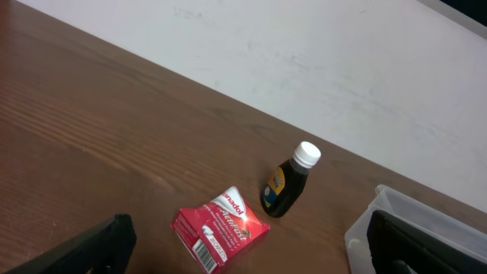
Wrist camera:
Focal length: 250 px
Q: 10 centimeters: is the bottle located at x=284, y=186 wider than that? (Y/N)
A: N
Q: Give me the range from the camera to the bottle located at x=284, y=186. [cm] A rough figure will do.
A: About 32 centimeters.
